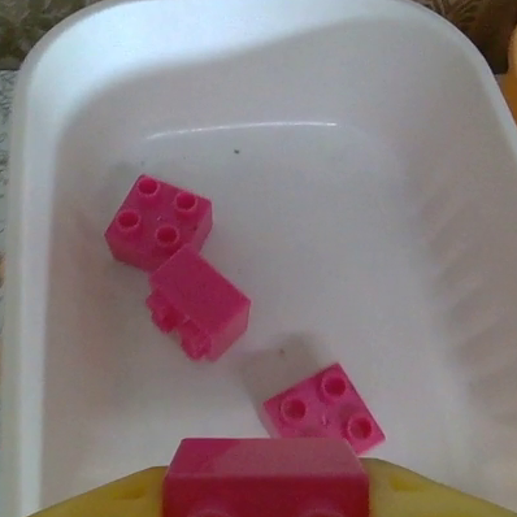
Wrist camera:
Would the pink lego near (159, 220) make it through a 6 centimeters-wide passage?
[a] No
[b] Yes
b
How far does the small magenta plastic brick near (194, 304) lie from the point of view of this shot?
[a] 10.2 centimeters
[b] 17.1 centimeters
b
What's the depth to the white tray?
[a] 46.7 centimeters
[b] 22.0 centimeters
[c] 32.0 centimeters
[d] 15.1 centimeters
b
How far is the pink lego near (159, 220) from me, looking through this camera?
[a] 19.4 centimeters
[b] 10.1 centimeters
a
